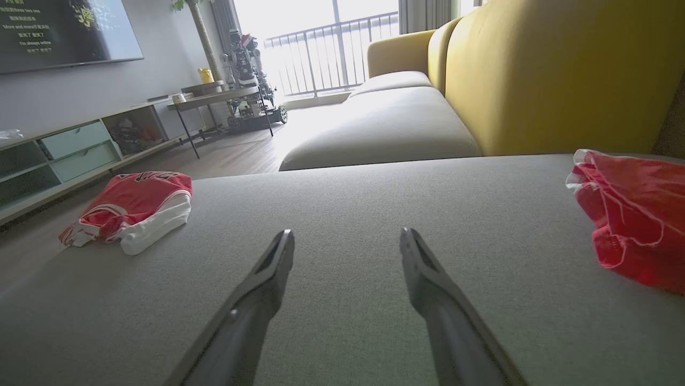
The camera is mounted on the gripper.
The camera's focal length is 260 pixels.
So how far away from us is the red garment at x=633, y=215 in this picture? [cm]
20
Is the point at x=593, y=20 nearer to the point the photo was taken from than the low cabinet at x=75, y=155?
yes
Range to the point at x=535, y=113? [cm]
53
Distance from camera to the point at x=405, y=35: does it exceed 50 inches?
yes
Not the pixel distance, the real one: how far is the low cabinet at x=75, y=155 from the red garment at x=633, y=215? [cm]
265
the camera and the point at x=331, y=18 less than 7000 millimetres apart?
yes
